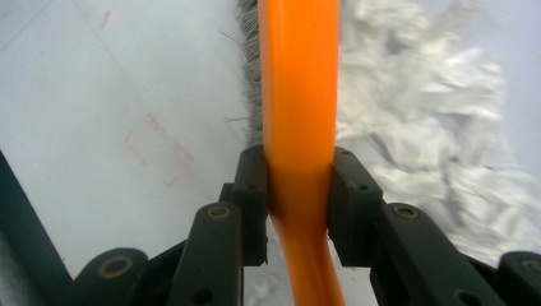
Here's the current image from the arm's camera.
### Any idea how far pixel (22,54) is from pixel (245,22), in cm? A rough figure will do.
16 cm

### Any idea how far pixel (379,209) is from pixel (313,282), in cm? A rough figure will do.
4 cm

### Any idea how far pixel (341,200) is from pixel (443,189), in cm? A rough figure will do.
9 cm

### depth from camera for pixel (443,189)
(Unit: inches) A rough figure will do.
5 in

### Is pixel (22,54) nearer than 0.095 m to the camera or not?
No

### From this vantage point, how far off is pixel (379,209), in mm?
74 mm

